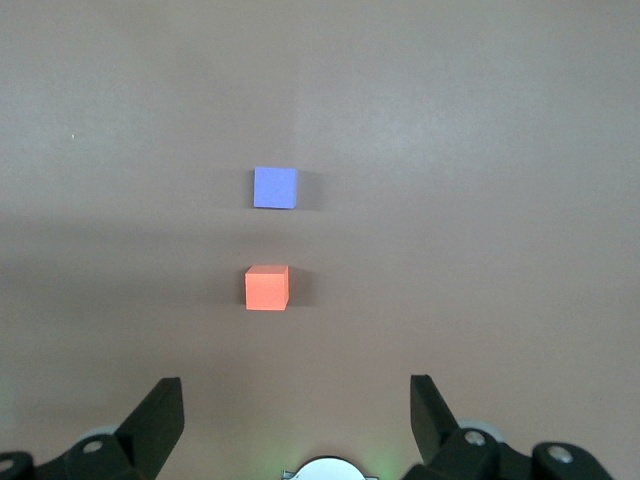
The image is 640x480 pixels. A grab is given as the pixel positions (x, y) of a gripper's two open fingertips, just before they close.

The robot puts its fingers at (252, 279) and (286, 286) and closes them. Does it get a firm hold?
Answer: No

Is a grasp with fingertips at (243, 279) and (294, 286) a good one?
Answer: Yes

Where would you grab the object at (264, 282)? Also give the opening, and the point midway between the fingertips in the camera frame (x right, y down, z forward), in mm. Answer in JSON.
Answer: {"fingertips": [[244, 285], [293, 286]], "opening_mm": 83, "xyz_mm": [-90, 74, 647]}

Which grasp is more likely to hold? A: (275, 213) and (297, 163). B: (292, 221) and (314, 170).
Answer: A

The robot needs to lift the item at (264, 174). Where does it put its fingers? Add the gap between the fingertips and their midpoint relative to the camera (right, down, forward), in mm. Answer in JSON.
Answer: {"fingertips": [[251, 186], [303, 188]], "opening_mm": 83, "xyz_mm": [-71, -86, 614]}

